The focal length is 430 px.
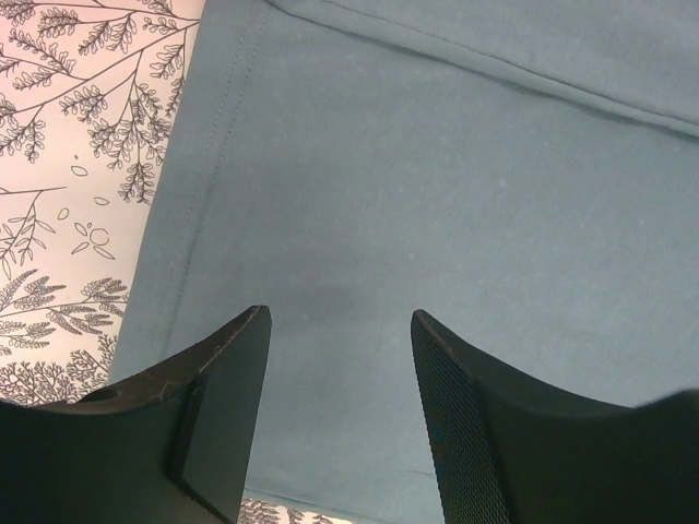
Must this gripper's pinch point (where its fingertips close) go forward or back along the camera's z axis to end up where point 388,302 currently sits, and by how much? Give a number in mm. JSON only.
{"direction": "forward", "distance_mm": 53}

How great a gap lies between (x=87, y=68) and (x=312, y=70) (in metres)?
0.093

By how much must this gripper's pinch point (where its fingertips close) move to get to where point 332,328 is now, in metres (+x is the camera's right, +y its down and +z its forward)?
(-0.003, 0.011, 0.054)

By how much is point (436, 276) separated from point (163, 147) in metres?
0.134

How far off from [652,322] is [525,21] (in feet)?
0.512

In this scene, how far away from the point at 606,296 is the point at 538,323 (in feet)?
0.116

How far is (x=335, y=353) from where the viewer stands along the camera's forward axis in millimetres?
206

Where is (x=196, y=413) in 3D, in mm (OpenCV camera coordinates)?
(-27, 28, 80)

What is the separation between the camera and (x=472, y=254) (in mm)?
199

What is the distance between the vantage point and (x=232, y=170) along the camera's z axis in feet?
0.609

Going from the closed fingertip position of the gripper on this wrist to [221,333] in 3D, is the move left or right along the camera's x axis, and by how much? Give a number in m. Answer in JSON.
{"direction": "left", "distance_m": 0.031}

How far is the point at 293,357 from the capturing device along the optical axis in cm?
20.5

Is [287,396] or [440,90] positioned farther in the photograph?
[287,396]

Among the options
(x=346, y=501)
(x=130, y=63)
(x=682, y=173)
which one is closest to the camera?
(x=130, y=63)

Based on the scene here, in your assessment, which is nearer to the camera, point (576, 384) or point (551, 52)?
point (551, 52)

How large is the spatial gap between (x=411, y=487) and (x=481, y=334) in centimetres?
9.1

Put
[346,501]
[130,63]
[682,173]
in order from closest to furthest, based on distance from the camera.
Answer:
1. [130,63]
2. [682,173]
3. [346,501]

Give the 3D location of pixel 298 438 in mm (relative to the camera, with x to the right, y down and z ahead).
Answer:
(-21, 87, 214)

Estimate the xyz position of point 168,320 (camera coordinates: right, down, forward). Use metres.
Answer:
(-0.080, 0.025, 0.198)

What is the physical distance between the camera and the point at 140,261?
0.191 meters

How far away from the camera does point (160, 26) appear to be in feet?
0.568

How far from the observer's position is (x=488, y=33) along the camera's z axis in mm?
180

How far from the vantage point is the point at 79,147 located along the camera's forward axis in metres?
0.181

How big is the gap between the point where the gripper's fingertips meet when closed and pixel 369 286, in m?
0.053

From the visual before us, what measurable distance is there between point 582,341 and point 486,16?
157 millimetres

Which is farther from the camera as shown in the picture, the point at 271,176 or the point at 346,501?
the point at 346,501

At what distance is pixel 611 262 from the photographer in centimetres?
20.3
